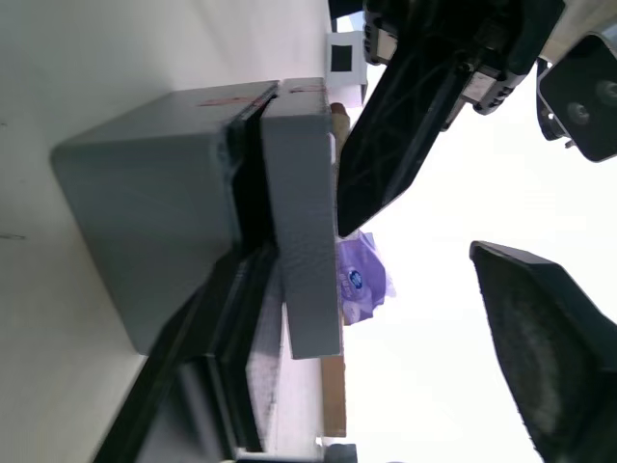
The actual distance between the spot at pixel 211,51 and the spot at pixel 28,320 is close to 137 mm.
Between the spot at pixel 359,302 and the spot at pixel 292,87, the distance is 466 mm.
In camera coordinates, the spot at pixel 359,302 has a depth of 558 mm.
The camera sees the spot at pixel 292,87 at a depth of 125 mm.
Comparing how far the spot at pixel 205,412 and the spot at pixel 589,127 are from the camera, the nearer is the spot at pixel 205,412.
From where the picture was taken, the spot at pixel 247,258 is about 85 mm away.
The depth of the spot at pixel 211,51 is 169 mm.
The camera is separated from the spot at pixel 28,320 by 75 mm.
